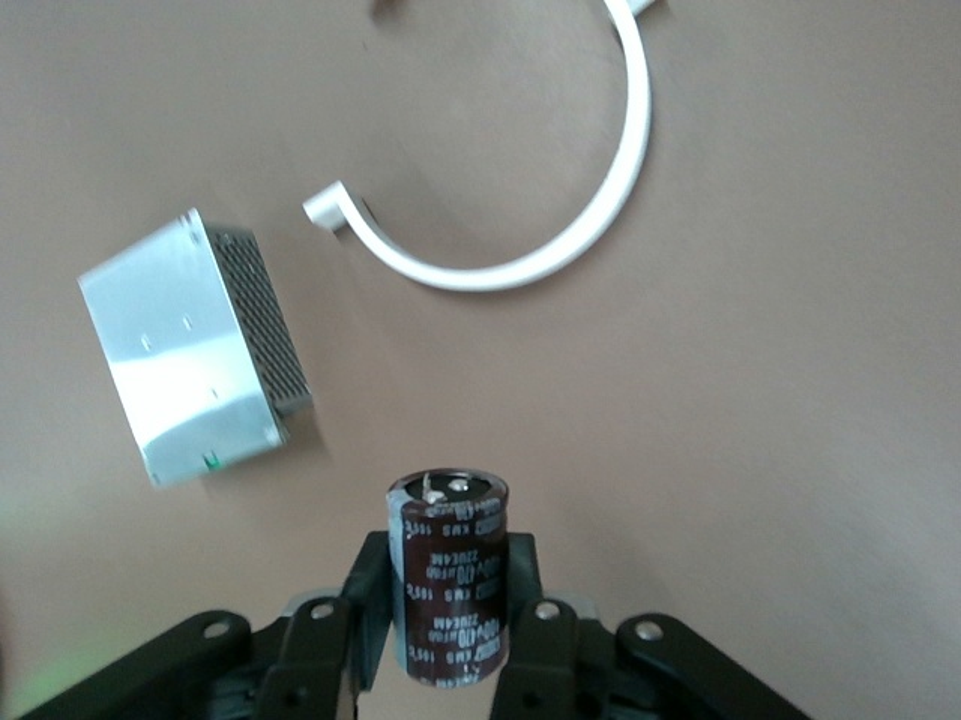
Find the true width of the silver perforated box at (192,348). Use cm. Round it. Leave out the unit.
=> 10
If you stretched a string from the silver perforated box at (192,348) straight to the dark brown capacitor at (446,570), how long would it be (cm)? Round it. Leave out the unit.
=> 24
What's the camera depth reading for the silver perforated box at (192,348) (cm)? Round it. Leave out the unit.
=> 32
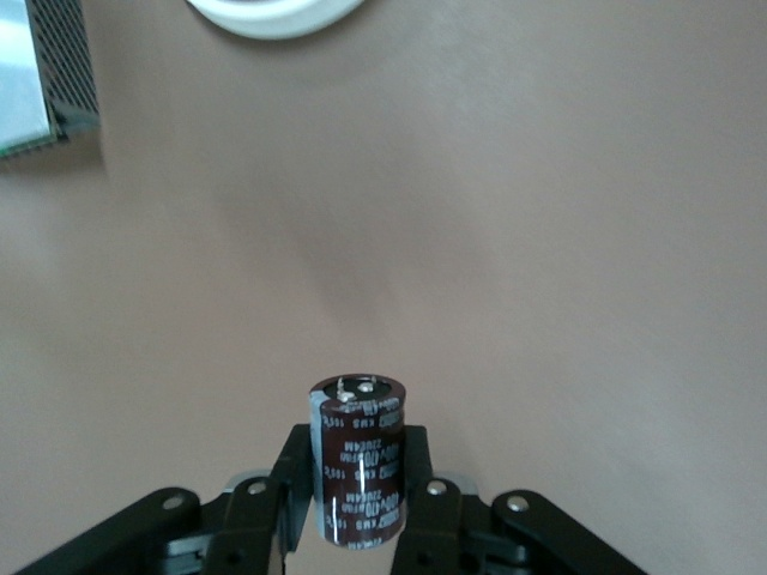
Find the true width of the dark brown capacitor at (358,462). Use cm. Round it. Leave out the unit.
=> 3
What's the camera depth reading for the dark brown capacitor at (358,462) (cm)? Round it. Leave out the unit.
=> 13
